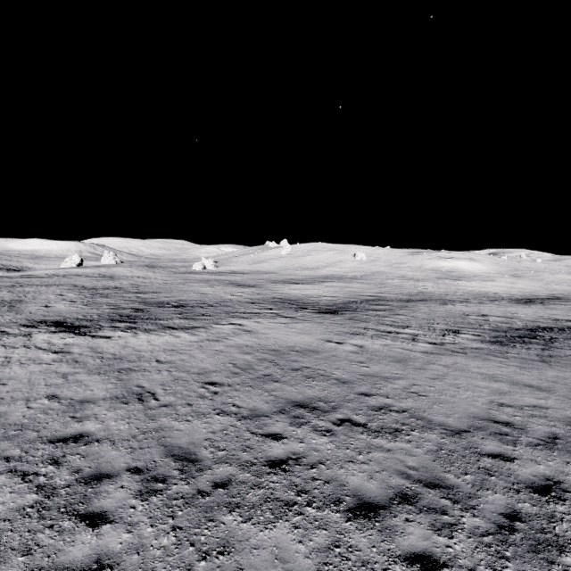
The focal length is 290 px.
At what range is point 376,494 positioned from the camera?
600 centimetres

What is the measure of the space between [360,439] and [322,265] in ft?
227

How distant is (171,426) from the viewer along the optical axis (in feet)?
27.1

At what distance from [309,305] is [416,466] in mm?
22980

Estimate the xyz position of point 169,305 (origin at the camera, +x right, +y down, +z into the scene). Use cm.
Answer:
(-1128, 196, 2788)

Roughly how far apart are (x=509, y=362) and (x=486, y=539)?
38.6 feet

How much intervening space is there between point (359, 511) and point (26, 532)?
6.03 metres

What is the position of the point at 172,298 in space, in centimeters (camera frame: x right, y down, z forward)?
(-1284, 147, 3247)

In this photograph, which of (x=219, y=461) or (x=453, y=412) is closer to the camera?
(x=219, y=461)

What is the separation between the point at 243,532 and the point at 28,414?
25.9 ft

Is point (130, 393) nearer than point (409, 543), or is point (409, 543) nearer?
point (409, 543)

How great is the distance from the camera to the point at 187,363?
13039mm

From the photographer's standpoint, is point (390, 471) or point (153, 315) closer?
point (390, 471)

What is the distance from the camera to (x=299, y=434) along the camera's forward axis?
7.97 meters

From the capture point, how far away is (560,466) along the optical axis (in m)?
6.97

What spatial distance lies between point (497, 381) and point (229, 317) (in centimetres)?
1755

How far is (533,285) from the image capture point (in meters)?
54.2

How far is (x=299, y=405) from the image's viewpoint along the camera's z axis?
955cm

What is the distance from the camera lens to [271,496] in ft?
19.3

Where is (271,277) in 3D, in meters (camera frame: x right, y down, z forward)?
(-2.92, -1.79, 60.34)

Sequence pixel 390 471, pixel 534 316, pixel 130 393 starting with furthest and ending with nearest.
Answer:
pixel 534 316
pixel 130 393
pixel 390 471

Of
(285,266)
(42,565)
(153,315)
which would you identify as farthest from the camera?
(285,266)

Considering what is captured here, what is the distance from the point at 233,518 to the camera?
5.38 meters
